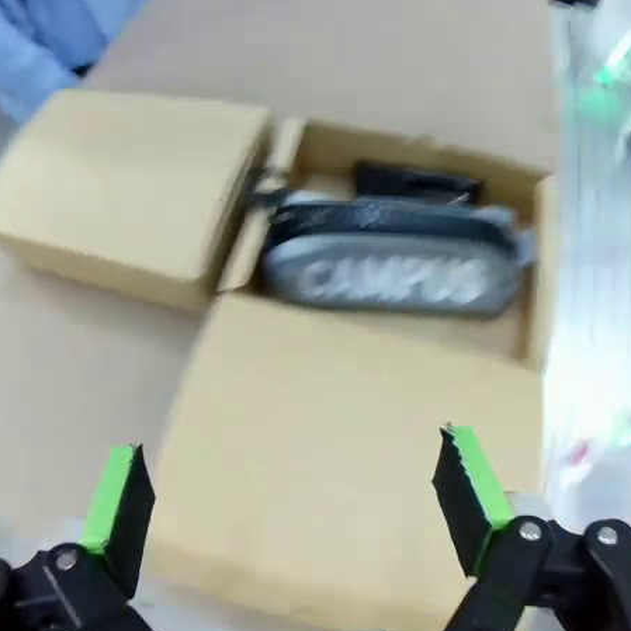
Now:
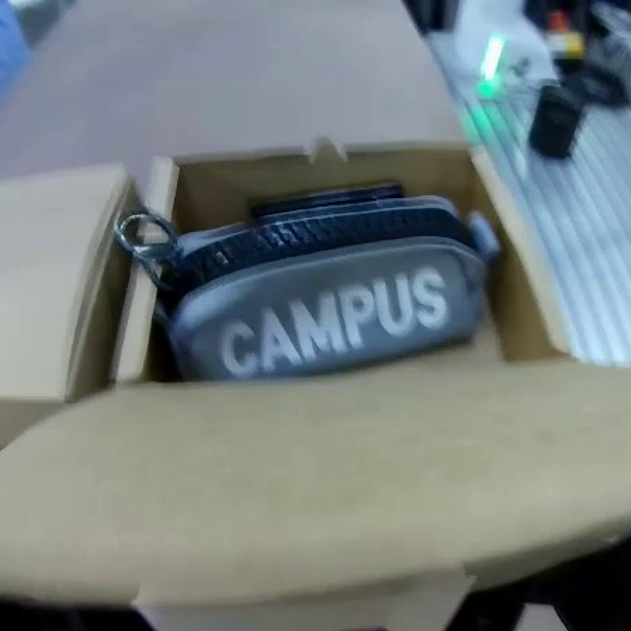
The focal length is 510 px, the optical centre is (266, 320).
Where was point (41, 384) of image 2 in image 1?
[178, 267]
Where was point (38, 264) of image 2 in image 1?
[187, 174]
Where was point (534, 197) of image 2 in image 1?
[620, 189]
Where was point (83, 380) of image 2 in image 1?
[207, 268]
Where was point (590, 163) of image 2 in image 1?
out of view
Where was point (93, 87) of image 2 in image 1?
out of view
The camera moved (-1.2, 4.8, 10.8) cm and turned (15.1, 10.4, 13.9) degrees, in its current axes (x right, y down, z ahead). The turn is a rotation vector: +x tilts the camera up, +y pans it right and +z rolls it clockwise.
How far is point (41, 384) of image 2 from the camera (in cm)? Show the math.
In image 1: (178, 267)
Lens distortion: too large to triangulate
Estimated depth ≈ 25.1 cm
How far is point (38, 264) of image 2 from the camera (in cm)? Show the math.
In image 1: (187, 174)
Lens distortion: too large to triangulate
Estimated depth ≈ 29.5 cm
